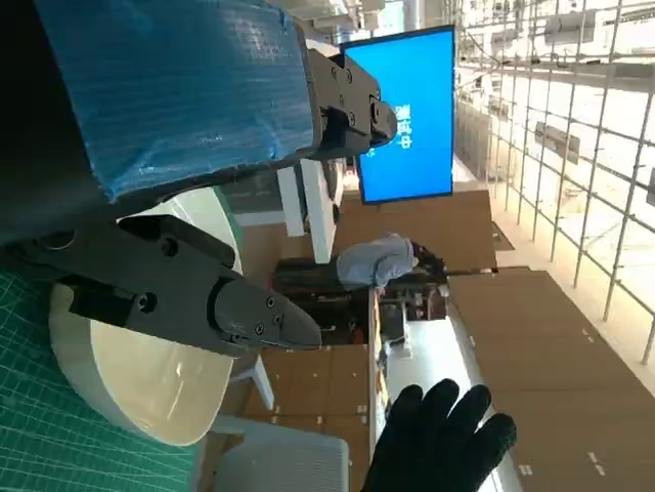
- Camera-to-point (146, 67) range?
Options: 5 cm | 10 cm
- 5 cm
- Camera-to-point (68, 130) range?
Options: 20 cm | 8 cm | 5 cm | 13 cm
- 5 cm
- Camera-to-point (147, 369) range?
Options: 37 cm | 65 cm
- 37 cm
- Camera-to-point (139, 365) range?
Options: 14 cm | 8 cm | 22 cm | 35 cm
- 35 cm
